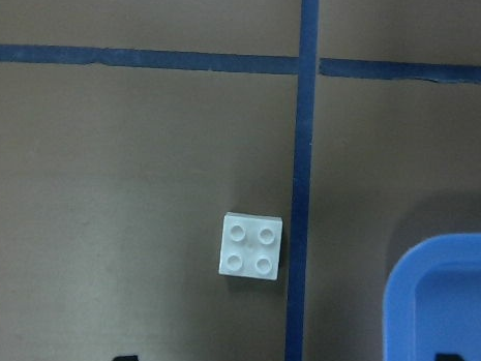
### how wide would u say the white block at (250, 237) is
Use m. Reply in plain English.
Side to side, the width of the white block at (250, 237) is about 0.032 metres.

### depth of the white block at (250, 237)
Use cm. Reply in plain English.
Seen from the camera, the white block at (250, 237) lies at a depth of 26.4 centimetres.

